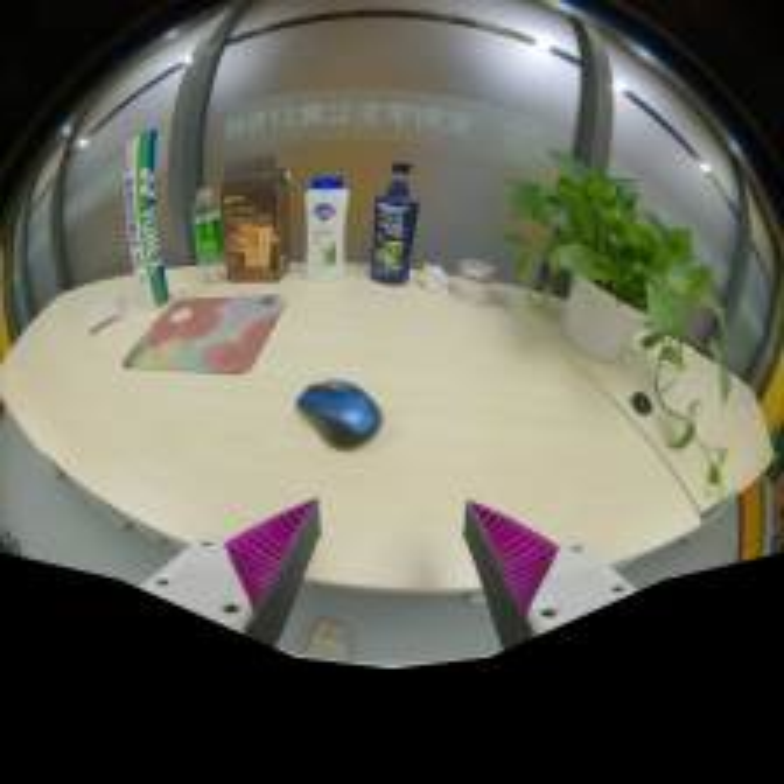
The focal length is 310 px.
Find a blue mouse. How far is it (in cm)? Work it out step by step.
Location: (341, 414)
Edges: (322, 429), (362, 390)
Span in pixels = sqrt((362 - 322)^2 + (429 - 390)^2) = 56 px
True span ≈ 5.4 cm
Depth = focal length * true span / span in pixels = 310 * 5.4 / 56 = 29.9 cm
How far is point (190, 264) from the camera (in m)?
0.646
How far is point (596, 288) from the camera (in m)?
0.394
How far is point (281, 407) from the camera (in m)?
0.320
